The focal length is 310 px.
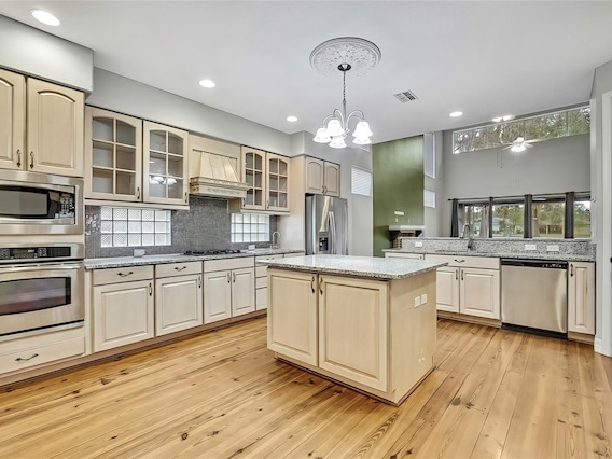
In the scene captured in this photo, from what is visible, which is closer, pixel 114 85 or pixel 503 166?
pixel 114 85

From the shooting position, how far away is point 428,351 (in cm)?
257

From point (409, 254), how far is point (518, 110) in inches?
93.4

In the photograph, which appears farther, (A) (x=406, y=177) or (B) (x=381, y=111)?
(A) (x=406, y=177)

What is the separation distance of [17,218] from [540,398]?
4.13 meters

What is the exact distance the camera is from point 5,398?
92.1 inches

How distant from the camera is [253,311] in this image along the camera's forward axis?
4.27m

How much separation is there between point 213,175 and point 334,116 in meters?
2.02

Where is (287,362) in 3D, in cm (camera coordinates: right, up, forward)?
(-17, -122, 287)

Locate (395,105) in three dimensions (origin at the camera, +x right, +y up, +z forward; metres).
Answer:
(1.14, 1.57, 3.91)

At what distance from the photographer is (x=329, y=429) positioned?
1.90 m

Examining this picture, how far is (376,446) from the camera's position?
1731 millimetres

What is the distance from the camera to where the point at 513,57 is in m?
2.79

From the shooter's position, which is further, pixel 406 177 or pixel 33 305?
pixel 406 177

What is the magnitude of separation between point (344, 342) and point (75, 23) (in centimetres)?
320

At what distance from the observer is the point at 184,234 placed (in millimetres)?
4177

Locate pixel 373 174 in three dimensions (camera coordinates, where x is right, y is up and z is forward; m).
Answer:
(1.53, 1.25, 7.01)

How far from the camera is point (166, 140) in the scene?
12.2ft

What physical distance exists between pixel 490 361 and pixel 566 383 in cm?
56

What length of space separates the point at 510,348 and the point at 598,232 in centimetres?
147

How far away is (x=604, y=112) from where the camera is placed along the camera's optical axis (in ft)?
9.63

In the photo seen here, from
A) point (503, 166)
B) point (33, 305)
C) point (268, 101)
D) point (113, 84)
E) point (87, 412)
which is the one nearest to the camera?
point (87, 412)

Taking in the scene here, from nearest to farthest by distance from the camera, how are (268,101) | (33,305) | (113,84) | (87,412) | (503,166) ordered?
(87,412)
(33,305)
(113,84)
(268,101)
(503,166)
